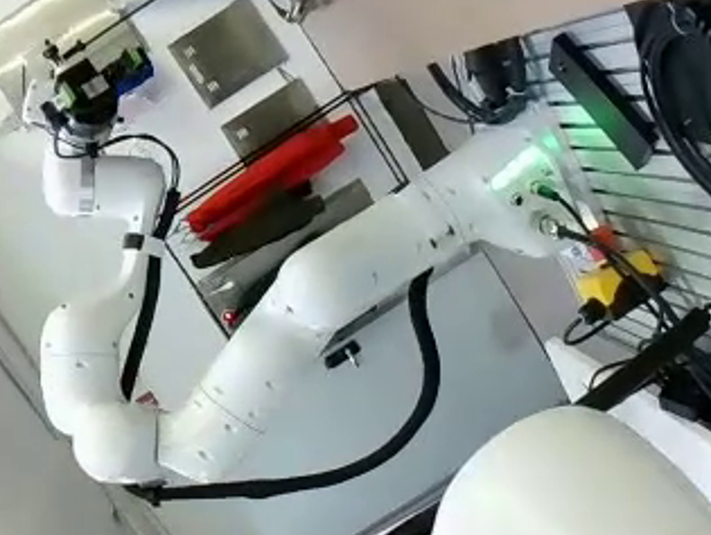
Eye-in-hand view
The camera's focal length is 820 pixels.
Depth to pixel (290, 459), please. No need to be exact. roughly 4.8 m
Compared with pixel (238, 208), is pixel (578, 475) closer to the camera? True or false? true
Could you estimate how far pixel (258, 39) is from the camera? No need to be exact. roughly 4.7 m
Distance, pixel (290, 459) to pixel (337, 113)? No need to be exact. roughly 2.1 m
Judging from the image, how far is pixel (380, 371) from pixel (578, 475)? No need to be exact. roughly 4.5 m
